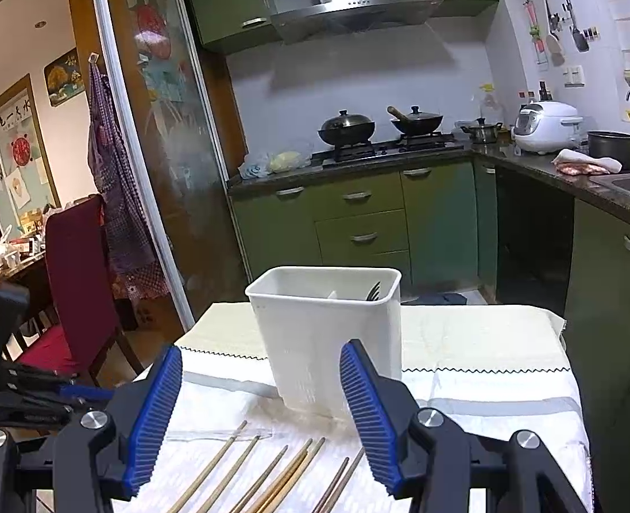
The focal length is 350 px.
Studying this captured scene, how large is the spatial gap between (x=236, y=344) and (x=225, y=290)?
1.155 meters

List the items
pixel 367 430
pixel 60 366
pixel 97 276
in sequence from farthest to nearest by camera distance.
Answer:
pixel 97 276 → pixel 60 366 → pixel 367 430

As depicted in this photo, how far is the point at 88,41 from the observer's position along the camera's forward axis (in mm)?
1051

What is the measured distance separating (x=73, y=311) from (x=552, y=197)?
1.651 m

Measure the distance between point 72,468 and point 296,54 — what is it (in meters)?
2.368

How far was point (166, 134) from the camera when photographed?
49.62 inches

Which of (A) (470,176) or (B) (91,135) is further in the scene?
(A) (470,176)

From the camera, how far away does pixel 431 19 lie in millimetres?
1850

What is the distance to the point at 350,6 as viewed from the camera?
148.2 centimetres

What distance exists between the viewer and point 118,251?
1.293 meters

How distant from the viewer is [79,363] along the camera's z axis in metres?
1.007

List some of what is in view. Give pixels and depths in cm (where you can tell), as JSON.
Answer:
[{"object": "caddy", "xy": [329, 333], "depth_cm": 31.0}, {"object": "black fork", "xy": [375, 291]}, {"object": "chopsticks", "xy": [237, 506], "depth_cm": 26.2}]

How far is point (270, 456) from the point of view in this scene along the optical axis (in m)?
0.325

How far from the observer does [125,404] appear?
81 millimetres

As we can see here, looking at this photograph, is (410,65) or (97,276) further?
(410,65)

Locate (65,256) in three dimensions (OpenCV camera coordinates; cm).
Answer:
(-83.2, -0.5, 97.7)

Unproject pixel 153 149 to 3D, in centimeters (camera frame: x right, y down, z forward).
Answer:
(-58.3, -40.1, 116.7)

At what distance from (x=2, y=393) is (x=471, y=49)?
8.577ft
